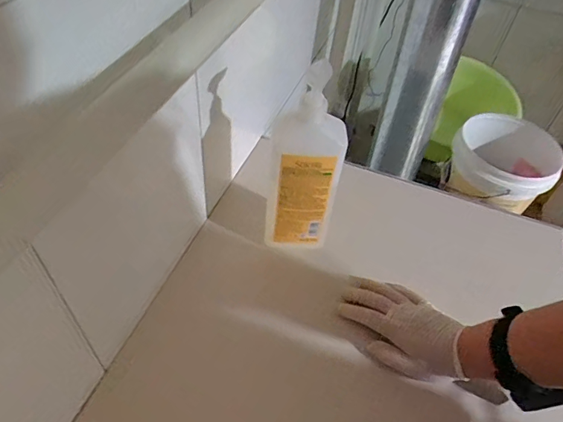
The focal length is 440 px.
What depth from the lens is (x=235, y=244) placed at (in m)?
0.624

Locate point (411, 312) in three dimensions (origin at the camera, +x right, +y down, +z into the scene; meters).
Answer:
(0.157, 0.123, 0.536)

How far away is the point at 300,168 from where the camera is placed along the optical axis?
0.506m

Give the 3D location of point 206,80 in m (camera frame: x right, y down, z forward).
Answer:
(-0.084, -0.146, 0.497)

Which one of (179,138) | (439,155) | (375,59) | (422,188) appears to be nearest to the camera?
(179,138)

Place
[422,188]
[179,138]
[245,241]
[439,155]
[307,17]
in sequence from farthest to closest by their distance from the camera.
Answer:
1. [439,155]
2. [307,17]
3. [422,188]
4. [245,241]
5. [179,138]

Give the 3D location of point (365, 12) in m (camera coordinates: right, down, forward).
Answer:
(0.222, -0.520, 1.163)

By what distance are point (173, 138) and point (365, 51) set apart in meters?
1.001

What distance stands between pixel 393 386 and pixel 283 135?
12.53 inches

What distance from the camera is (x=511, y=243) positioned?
773 millimetres

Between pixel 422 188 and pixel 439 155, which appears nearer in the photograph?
pixel 422 188

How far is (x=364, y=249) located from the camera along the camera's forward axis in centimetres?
87.7

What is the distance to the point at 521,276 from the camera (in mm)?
830

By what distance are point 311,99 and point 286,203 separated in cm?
14.5

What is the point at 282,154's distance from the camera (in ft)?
1.626

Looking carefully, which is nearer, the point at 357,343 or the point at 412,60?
the point at 357,343

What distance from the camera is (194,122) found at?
51.0cm

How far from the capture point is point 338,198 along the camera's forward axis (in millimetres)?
807

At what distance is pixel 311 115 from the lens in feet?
1.540

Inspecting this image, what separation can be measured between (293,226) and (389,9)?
72.8 cm

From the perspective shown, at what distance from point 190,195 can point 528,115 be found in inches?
43.94

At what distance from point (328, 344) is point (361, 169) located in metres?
0.327

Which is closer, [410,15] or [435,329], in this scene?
[435,329]
